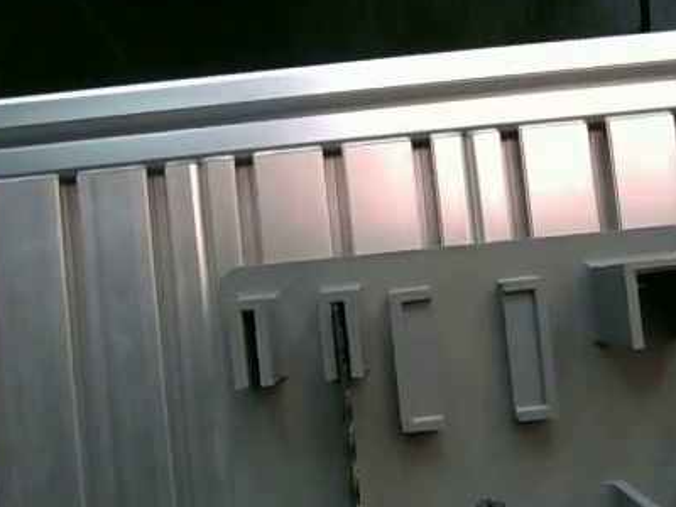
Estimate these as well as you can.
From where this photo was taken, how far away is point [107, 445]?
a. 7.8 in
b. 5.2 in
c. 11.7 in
c

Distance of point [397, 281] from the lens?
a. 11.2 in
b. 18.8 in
a

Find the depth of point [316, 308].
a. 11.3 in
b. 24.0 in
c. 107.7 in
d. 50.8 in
a

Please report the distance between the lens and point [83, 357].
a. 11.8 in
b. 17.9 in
a

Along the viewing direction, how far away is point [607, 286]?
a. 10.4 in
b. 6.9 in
a

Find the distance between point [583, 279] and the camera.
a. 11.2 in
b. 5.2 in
a

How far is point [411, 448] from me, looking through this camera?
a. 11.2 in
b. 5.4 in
a

